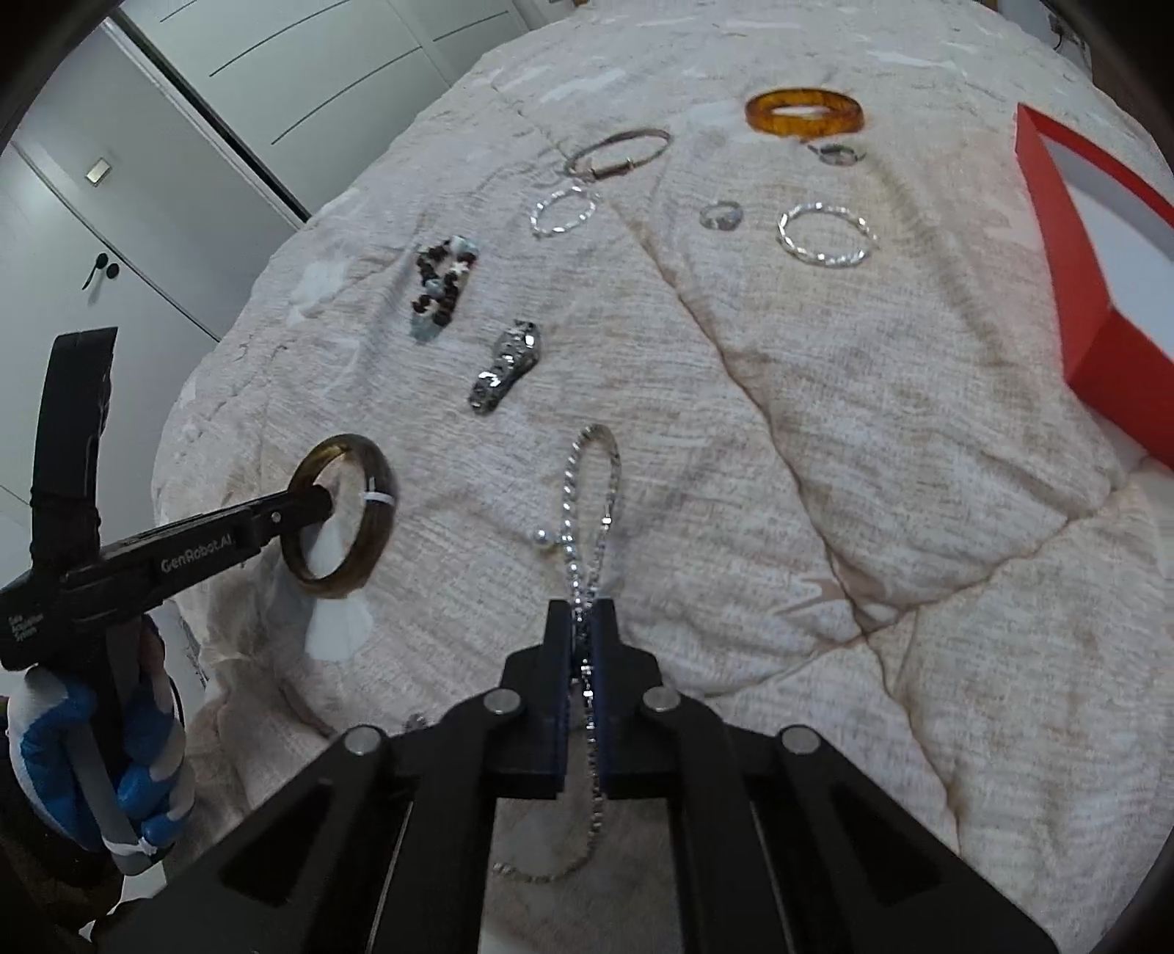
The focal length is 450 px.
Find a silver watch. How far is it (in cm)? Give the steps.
Location: (507, 368)
Edges: (468, 403), (539, 327)
Span in the image = √((539 − 468)² + (403 − 327)²) = 104 px
True span ≈ 4.3 cm
Distance = focal length × true span / span in the image = 450 × 4.3 / 104 = 18.6 cm
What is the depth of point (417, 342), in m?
0.214
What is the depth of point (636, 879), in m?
0.084
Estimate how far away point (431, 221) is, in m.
0.254
